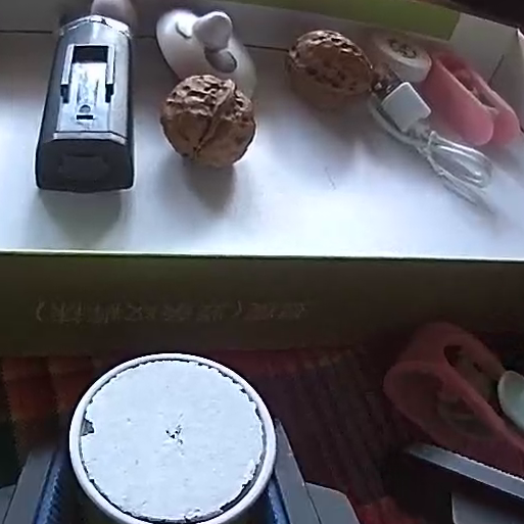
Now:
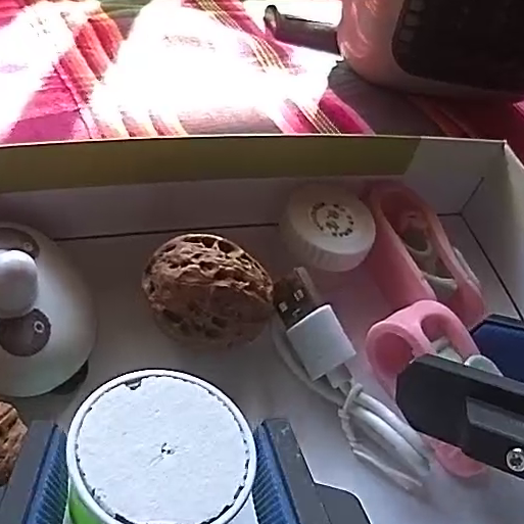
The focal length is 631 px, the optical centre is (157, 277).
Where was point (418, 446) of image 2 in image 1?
[469, 185]
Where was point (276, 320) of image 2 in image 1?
[372, 95]
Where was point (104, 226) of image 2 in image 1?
[254, 36]
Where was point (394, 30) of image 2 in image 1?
out of view
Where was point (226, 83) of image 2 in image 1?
out of view
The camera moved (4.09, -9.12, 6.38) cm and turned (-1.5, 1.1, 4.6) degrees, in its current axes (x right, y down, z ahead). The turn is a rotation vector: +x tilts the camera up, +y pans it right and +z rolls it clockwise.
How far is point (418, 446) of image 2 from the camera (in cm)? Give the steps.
In image 1: (469, 185)
Lens distortion: too large to triangulate
Estimated depth ≈ 14.7 cm
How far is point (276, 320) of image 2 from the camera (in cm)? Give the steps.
In image 1: (372, 95)
Lens distortion: too large to triangulate
Estimated depth ≈ 16.5 cm
